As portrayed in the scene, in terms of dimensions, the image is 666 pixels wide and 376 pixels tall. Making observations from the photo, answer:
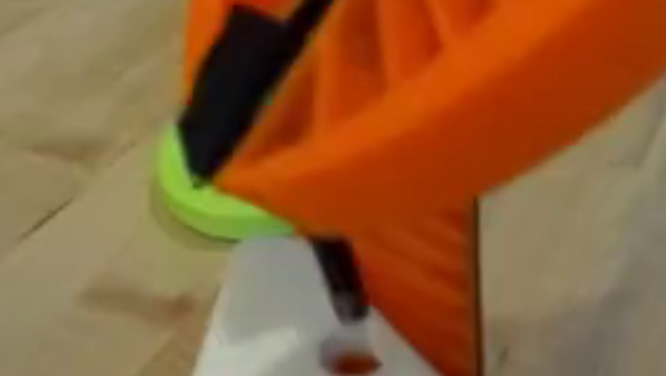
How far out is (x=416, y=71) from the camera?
118mm

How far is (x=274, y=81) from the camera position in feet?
0.456

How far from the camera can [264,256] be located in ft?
0.423

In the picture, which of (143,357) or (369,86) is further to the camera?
(143,357)

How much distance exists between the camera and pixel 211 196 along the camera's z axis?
40.3 cm

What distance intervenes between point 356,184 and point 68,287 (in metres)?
0.298

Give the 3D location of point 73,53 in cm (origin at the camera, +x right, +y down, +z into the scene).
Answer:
(-14.1, -7.5, 52.6)

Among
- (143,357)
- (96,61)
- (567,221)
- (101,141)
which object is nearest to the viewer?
(143,357)

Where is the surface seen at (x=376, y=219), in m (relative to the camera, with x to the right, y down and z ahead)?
(0.006, 0.004, 0.124)

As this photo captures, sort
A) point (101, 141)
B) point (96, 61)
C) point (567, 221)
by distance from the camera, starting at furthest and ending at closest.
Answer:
point (96, 61), point (101, 141), point (567, 221)

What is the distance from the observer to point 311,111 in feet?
0.418

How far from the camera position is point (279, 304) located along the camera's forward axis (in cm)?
12.1

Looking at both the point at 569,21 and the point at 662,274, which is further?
the point at 662,274

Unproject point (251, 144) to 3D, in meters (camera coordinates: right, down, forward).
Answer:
(-0.011, -0.006, 0.130)

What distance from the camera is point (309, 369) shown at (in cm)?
11.0

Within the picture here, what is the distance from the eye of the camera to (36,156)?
459 mm

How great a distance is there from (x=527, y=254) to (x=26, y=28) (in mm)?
325

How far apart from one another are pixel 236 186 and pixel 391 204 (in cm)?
2.3

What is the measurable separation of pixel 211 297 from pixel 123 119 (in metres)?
0.134

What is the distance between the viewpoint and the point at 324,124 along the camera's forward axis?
122 mm

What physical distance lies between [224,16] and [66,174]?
0.321 m

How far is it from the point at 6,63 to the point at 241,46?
0.415 meters

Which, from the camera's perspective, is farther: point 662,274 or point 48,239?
point 48,239
